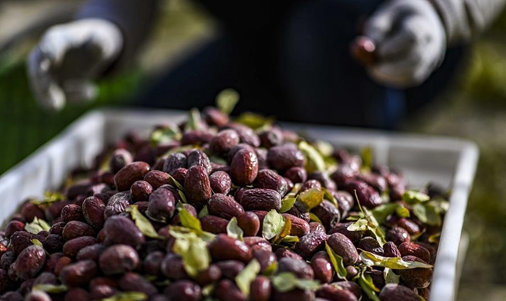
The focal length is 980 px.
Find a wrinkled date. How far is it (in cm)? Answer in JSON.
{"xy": [229, 249], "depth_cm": 72.4}
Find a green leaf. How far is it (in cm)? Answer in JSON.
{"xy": [390, 262], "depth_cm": 79.0}
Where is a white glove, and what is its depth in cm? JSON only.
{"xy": [72, 61], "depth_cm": 125.3}
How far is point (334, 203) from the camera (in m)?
0.864
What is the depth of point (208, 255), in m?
0.721
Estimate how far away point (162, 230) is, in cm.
75.3
